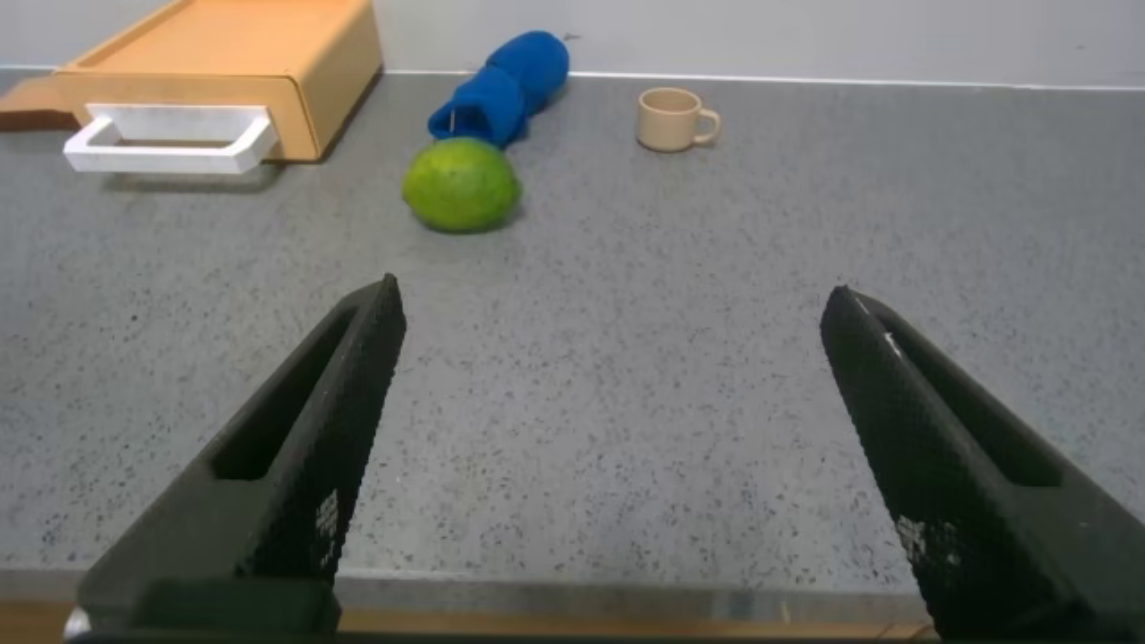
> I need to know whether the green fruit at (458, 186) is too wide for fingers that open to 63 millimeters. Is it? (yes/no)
yes
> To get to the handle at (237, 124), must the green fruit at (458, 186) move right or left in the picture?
left
